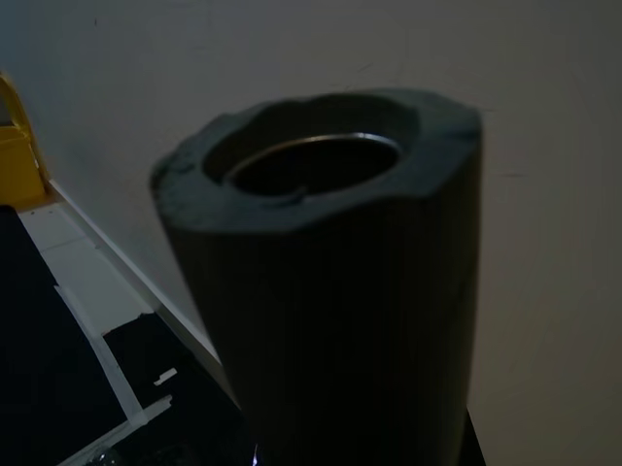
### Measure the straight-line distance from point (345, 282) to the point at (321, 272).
0.005 m

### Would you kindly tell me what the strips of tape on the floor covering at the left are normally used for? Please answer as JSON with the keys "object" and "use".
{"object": "tape", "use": "sticking things down or holding edges together"}

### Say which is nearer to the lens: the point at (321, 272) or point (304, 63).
The point at (321, 272)

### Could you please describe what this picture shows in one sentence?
A dark, thick cylindrical object with a round hole in its top stands close to the camera in a dimly lit room, with a pale wall behind it and a dark floor covering, strips of tape and a yellow object to the left.

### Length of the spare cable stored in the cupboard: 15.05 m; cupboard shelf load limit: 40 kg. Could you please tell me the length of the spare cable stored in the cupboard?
It is 15.05 m.

